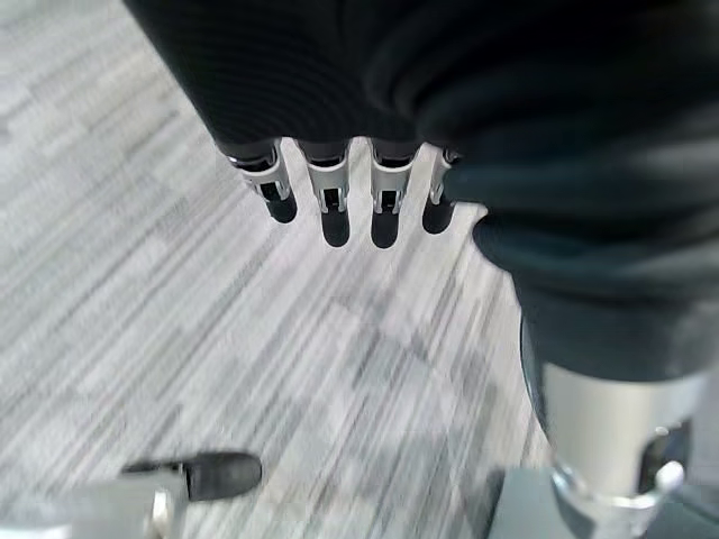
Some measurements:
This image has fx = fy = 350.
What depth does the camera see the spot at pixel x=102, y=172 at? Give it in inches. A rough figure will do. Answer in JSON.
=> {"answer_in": 20}
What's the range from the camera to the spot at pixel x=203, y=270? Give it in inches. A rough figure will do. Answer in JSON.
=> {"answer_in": 21}
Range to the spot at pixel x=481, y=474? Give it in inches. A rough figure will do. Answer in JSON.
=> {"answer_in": 25}
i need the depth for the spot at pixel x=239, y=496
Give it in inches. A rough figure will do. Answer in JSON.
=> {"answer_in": 19}
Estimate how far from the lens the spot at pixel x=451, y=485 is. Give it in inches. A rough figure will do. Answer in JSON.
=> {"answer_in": 24}
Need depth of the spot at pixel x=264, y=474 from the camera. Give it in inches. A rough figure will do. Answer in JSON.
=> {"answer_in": 20}
